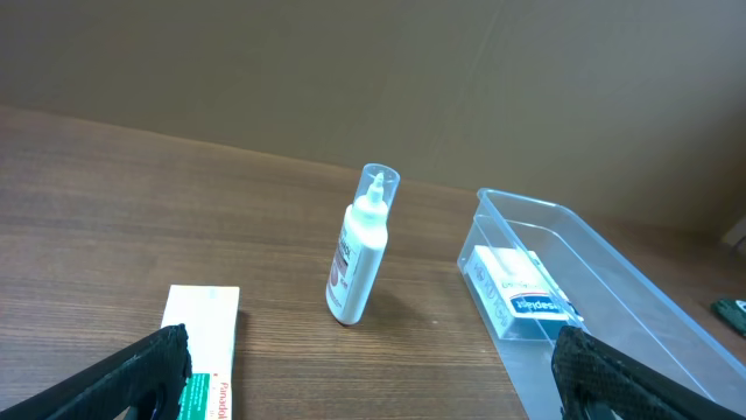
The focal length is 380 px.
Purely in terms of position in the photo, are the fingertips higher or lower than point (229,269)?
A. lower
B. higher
A.
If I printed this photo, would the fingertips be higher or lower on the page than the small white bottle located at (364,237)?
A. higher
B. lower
B.
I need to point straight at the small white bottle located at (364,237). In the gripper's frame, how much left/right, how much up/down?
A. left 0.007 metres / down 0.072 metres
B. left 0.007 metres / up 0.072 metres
A.
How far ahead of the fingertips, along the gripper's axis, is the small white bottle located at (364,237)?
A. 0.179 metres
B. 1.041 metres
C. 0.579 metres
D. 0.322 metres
A.
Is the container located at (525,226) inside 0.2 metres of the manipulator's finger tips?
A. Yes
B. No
B.
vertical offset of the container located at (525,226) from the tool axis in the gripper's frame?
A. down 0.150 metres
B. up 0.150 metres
A.
